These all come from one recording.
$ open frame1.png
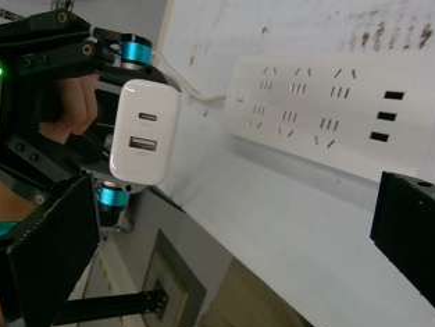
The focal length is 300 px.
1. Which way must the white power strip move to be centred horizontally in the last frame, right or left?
left
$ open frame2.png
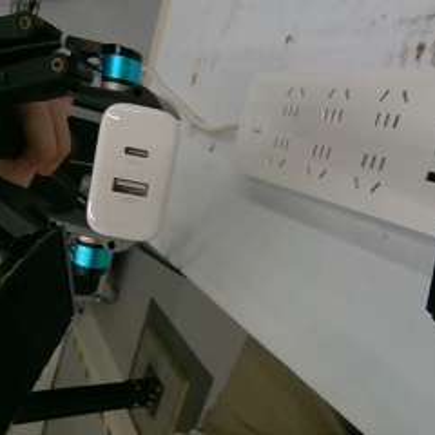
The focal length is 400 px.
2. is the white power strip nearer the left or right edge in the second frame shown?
right
